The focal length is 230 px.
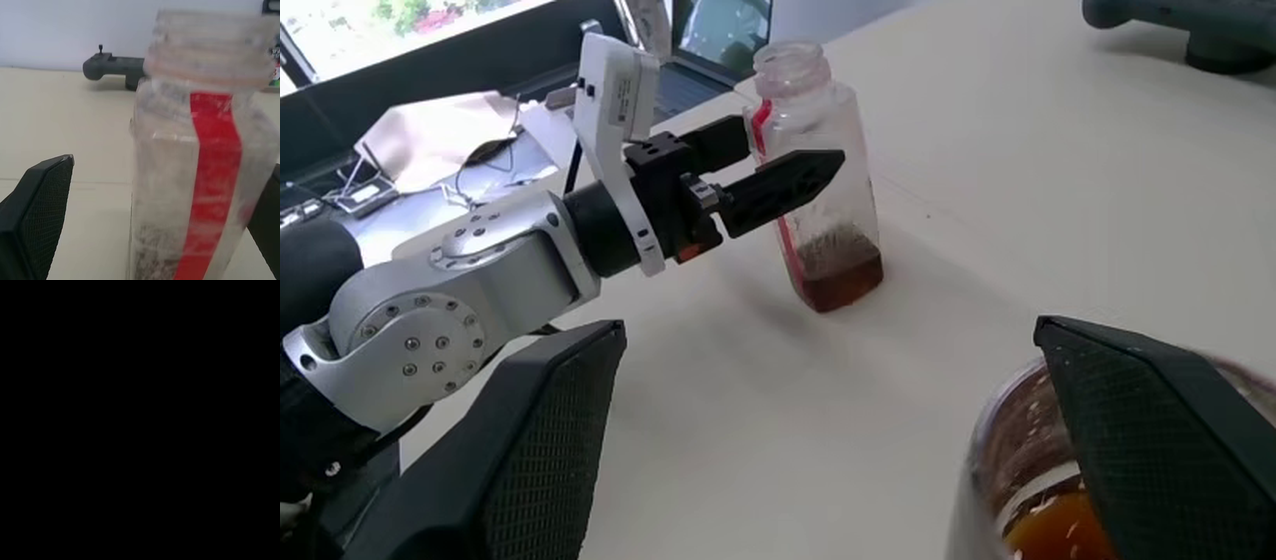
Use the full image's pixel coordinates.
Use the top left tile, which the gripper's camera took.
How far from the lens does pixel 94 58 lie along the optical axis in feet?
1.46

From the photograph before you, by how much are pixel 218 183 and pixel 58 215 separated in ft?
0.18

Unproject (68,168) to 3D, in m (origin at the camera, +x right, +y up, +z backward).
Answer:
(-0.029, -0.012, -0.094)

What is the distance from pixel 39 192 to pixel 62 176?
0.066ft

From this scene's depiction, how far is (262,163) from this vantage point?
0.222 ft

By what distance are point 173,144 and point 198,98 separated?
0.02 meters

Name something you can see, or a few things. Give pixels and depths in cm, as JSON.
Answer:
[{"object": "bottle", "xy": [203, 174], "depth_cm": 6.4}]

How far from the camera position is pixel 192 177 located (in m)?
0.07

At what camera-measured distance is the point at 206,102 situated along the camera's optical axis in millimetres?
69

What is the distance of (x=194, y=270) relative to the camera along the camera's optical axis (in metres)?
0.08

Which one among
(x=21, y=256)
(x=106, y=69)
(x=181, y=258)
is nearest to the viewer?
(x=21, y=256)

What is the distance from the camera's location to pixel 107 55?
1.533 ft

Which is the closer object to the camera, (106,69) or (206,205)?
(206,205)

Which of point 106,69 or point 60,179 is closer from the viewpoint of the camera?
point 60,179

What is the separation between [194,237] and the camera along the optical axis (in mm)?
75

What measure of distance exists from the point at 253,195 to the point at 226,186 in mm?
14

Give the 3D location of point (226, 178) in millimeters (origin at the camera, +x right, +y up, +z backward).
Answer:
(24, -11, -65)

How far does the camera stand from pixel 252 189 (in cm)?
7.2
